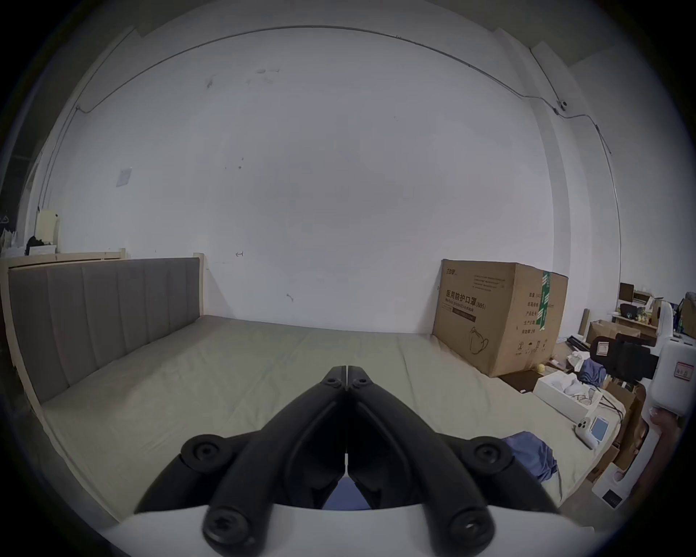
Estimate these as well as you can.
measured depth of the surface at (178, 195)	1002 mm
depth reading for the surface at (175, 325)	781 mm
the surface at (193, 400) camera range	391 mm
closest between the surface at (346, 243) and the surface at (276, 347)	the surface at (276, 347)
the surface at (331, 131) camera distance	1075 mm
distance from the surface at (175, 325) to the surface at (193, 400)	605 mm
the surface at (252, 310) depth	1144 mm
